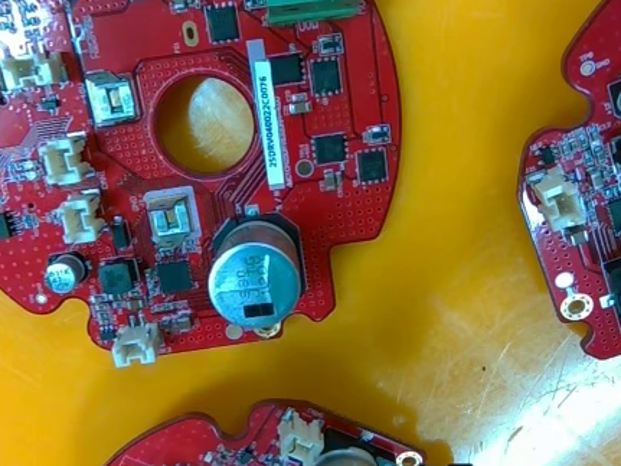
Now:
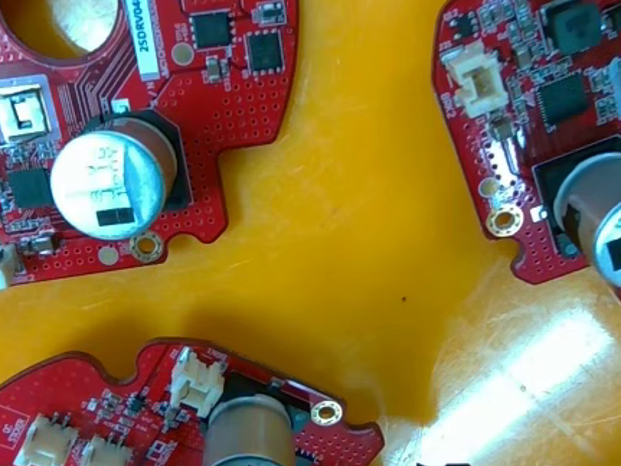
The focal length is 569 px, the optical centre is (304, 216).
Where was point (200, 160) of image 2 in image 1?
[315, 253]
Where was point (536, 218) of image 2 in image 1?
[604, 305]
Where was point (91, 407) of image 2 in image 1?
[207, 459]
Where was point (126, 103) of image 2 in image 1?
[256, 207]
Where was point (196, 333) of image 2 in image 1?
[297, 395]
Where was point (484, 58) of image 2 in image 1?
[567, 186]
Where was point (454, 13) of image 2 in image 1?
[539, 145]
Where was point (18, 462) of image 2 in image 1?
out of view
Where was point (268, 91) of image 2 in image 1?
[374, 197]
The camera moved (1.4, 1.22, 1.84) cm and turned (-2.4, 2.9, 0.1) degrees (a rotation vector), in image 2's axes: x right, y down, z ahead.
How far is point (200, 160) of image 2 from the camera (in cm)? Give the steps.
In image 1: (315, 253)
Lens distortion: small
Without the rotation = (315, 253) rotated by (2.4, -2.9, -0.1) degrees = (286, 229)
Parallax in x = 286 − 200 = 86 px
Pixels from centre = 286 − 304 = -18 px
Depth = (focal length × move right − pixels from centre × move ahead) / parallax = (569 × 1.4 − (-18) × 1.84) / 86 = (796.6 − (-33.12)) / 86 = 829.72 / 86 = 9.6 cm
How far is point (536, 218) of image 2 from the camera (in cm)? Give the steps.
In image 1: (604, 305)
Lens distortion: small
Without the rotation = (604, 305) rotated by (2.4, -2.9, -0.1) degrees = (567, 278)
Parallax in y = 278 − 218 = 60 px
Pixels from centre = 278 − 216 = 62 px
Depth = (focal length × move down − pixels from centre × move ahead) / parallax = (569 × 1.22 − 62 × 1.84) / 60 = (694.18 − 114.08) / 60 = 580.1 / 60 = 9.7 cm
